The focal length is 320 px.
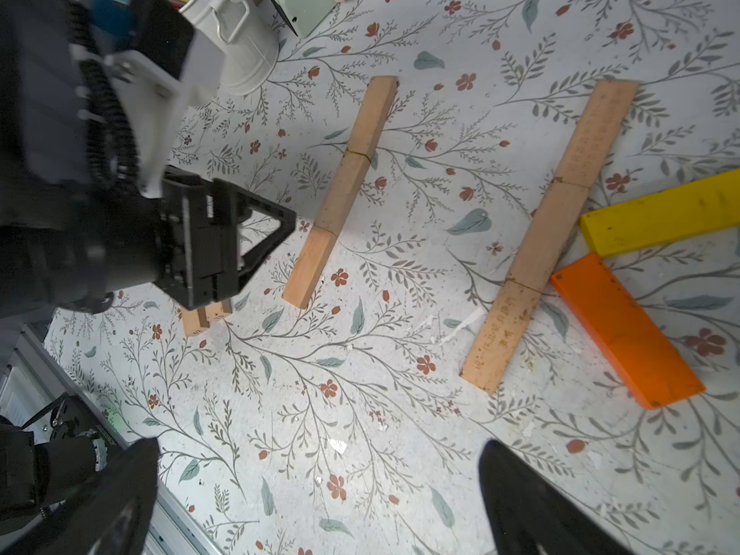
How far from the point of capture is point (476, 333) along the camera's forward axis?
267 millimetres

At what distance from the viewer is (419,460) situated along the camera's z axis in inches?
10.31

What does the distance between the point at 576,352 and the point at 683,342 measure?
0.178 feet

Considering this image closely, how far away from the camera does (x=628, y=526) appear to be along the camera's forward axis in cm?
22.3

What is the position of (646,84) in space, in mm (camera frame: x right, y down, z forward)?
(194, -129, 265)

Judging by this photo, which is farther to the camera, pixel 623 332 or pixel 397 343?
pixel 397 343

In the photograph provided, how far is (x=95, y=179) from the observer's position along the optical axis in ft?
0.468

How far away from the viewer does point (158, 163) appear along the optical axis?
0.156m

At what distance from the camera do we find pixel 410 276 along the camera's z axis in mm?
291

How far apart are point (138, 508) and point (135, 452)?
0.014m

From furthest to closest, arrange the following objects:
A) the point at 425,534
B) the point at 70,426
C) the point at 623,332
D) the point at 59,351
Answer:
the point at 59,351, the point at 70,426, the point at 425,534, the point at 623,332

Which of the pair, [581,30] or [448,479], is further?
[581,30]

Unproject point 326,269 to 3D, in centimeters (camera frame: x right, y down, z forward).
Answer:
(-4.6, -0.8, 31.8)

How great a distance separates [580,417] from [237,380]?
0.291 m

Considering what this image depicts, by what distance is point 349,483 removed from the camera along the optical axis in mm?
274

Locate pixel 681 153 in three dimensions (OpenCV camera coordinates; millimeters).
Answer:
(204, -77, 251)

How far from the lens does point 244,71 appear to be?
0.356 meters

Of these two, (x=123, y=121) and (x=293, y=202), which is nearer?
(x=123, y=121)

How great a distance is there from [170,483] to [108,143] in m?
0.345

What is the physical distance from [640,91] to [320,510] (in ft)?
1.282

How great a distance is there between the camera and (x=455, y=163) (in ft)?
0.977

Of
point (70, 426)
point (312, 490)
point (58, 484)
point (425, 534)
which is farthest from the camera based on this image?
point (70, 426)

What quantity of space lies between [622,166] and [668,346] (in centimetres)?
11.8
